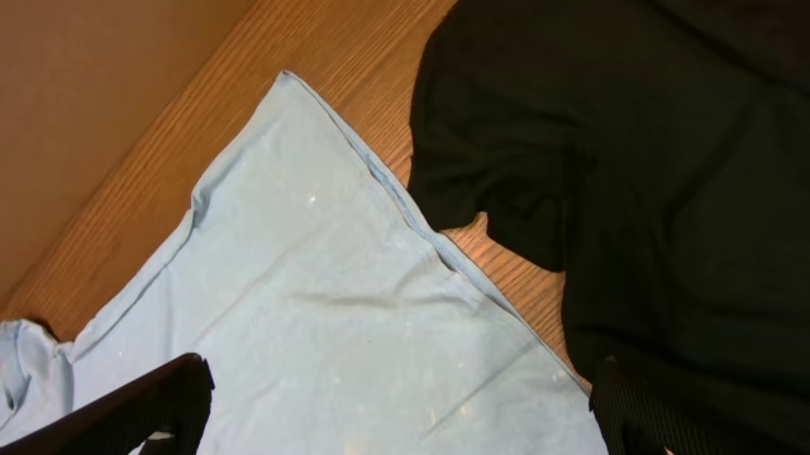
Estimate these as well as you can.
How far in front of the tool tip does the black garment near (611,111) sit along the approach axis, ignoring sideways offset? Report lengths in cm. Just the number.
29.2
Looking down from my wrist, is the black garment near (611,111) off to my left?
no
